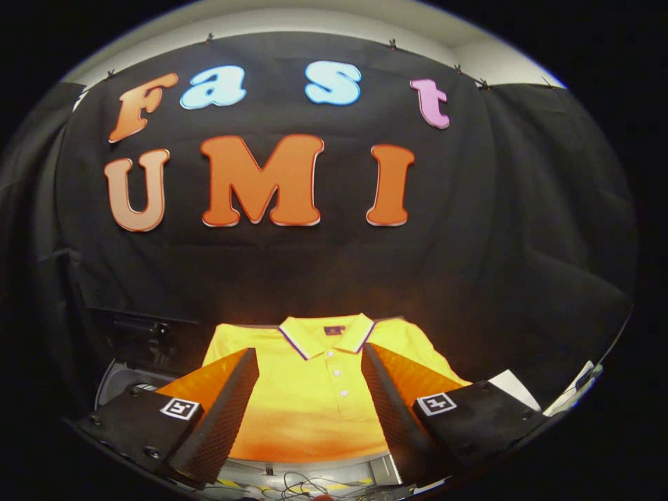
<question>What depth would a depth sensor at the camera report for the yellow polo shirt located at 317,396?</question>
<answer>About 27.5 centimeters.</answer>
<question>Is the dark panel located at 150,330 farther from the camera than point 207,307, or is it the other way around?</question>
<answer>Point 207,307.</answer>
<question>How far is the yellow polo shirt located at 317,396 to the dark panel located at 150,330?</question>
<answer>About 41.5 centimeters.</answer>
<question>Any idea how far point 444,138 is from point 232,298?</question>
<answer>About 112.7 centimeters.</answer>
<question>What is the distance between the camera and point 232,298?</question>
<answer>About 77.0 centimeters.</answer>
